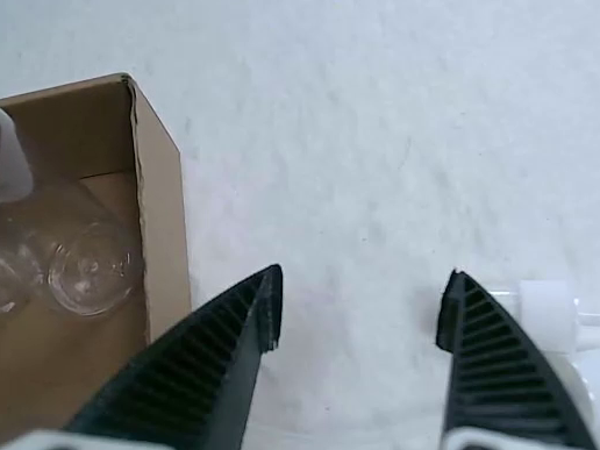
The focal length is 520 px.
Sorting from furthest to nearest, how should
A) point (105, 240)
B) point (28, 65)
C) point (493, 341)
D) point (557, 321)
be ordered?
point (28, 65), point (105, 240), point (557, 321), point (493, 341)

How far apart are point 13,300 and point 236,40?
15.3cm

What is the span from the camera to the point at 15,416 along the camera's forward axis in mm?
200

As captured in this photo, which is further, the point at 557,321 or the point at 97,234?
the point at 97,234

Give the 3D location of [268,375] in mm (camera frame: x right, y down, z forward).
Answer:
(-11, 54, 189)

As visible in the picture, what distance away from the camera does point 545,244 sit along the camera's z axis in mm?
194

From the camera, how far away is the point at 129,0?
28.0 centimetres

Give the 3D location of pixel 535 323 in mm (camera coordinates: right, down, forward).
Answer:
(82, 34, 179)

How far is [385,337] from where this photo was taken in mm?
188

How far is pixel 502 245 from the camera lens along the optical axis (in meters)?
0.196

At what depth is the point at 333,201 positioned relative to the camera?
21.4 centimetres

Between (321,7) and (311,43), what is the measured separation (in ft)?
0.076

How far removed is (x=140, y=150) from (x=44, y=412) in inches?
4.20

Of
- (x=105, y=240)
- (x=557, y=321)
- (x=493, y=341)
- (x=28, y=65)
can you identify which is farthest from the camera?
(x=28, y=65)

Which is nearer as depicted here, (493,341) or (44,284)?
(493,341)

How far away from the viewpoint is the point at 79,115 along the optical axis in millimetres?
193

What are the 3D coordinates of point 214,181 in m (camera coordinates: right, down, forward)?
(-0.036, -0.018, 0.225)

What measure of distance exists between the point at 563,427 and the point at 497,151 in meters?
0.151

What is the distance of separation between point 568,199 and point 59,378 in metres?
0.206

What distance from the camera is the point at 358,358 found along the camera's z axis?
0.186m

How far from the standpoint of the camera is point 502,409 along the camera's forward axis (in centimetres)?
8.5

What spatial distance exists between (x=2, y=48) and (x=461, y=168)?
0.238 m
